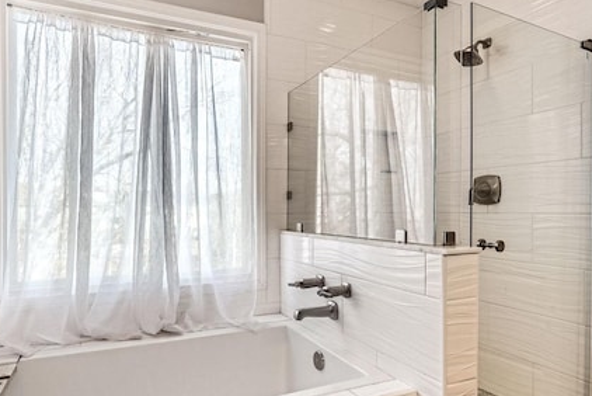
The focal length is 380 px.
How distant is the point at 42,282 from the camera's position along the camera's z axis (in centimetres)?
143

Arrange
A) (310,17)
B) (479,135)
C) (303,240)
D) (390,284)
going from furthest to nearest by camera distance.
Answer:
(310,17), (303,240), (479,135), (390,284)

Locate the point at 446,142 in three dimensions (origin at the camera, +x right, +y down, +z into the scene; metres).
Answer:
(0.48, -0.17, 1.27)

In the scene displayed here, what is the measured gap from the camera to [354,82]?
5.36ft

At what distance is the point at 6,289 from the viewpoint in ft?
4.47

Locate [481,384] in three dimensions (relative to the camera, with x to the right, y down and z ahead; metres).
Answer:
(0.65, 0.66, 1.35)

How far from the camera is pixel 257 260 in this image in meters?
1.87

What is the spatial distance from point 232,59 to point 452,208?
123 centimetres

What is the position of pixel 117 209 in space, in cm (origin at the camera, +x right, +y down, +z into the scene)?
(-76, 5, 155)

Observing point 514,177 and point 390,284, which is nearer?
point 390,284

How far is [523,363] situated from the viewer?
5.43 ft

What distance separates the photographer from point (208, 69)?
1.77 metres

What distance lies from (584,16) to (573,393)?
5.08 ft

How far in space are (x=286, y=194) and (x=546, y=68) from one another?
1212 mm

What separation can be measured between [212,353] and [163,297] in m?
0.33

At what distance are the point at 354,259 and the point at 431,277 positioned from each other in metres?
0.35

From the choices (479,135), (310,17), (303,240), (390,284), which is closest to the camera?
(390,284)

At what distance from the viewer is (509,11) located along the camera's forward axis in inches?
79.2

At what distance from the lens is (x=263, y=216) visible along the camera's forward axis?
188 centimetres

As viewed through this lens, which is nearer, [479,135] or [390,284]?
[390,284]

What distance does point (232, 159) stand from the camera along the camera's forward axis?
1.81 m

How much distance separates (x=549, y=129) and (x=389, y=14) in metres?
1.15
